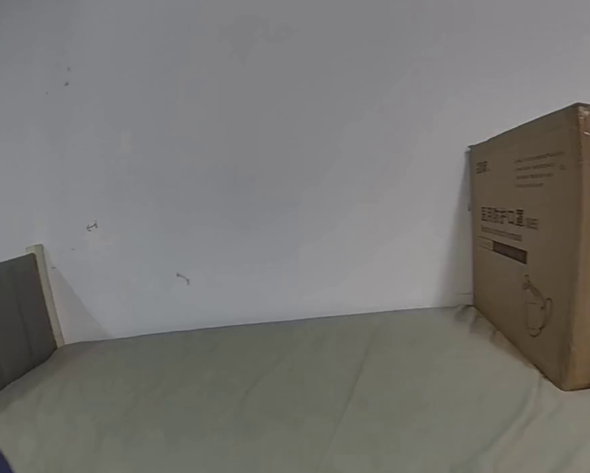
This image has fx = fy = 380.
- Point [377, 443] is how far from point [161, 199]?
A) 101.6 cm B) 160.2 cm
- A) 101.6 cm
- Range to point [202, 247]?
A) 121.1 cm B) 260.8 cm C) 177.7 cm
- A) 121.1 cm
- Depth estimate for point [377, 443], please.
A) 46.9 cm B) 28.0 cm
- A) 46.9 cm
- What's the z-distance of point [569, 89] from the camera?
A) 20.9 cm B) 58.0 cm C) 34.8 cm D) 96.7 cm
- D) 96.7 cm
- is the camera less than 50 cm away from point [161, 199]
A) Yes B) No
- B) No
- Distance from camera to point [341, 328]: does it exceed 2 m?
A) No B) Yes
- A) No
